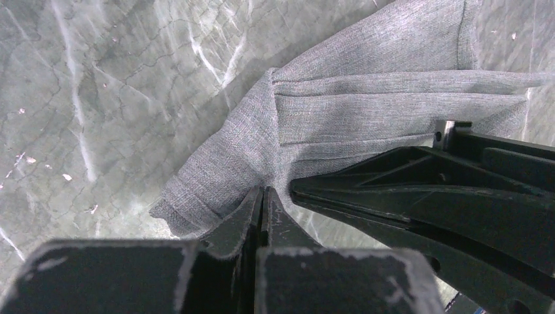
Question: Could you tell me how far apart pixel x=17, y=22 and pixel x=42, y=239 really are?
(A) 15.6 centimeters
(B) 10.0 centimeters
Answer: (B)

Question: Checking: how far is pixel x=486, y=263 from pixel x=36, y=63?
(A) 20.1 centimeters
(B) 14.2 centimeters
Answer: (A)

Question: distance camera pixel x=451, y=39
(A) 37.8 centimeters
(B) 10.7 centimeters
(C) 5.7 centimeters
(D) 20.1 centimeters
Answer: (D)

Question: Is pixel x=42, y=239 more distant from the camera than 9 centimeters?
(A) Yes
(B) No
Answer: (A)

Question: In this picture, how far from the camera is pixel x=191, y=263?
(A) 1.1 centimeters
(B) 3.3 centimeters
(C) 1.9 centimeters
(D) 0.6 centimeters
Answer: (B)

Question: Pixel x=17, y=22 is how far from the camera?
(A) 4.2 centimeters
(B) 6.9 centimeters
(C) 11.5 centimeters
Answer: (C)

Question: Please compute the straight-line distance between pixel x=451, y=39 and pixel x=485, y=201.
(A) 7.7 centimeters
(B) 15.0 centimeters
Answer: (B)

